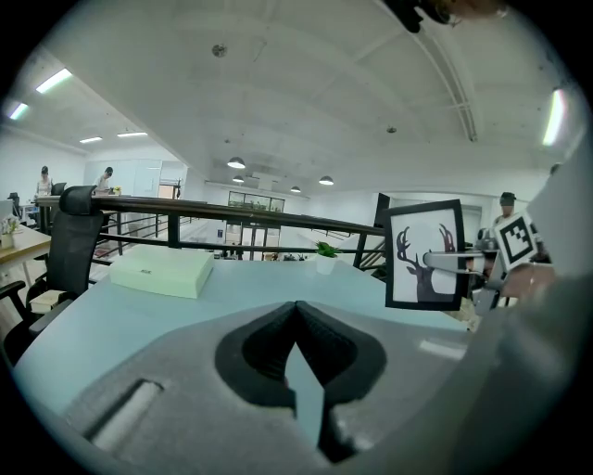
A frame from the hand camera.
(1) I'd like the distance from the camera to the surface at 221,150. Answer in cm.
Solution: about 406 centimetres
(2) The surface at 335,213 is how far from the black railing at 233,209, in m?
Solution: about 5.13 metres
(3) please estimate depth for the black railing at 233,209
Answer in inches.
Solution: about 28 inches
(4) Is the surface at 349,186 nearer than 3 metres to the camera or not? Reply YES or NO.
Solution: NO
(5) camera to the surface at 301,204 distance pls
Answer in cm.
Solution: about 672 centimetres
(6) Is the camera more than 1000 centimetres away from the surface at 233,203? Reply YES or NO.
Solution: NO
